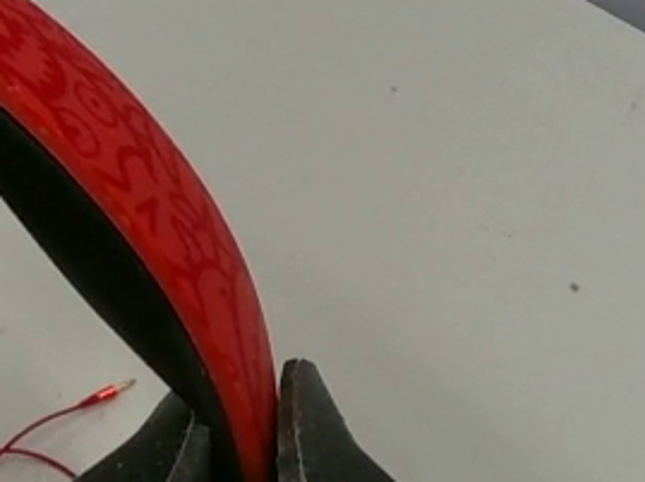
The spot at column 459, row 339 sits 59.8 centimeters from the camera.
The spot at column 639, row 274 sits 61.5 centimeters from the camera.
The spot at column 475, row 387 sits 57.8 centimeters from the camera.
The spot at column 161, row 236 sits 10.2 centimeters from the camera.
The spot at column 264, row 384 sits 11.4 centimeters from the camera.
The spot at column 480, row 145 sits 68.3 centimeters from the camera.
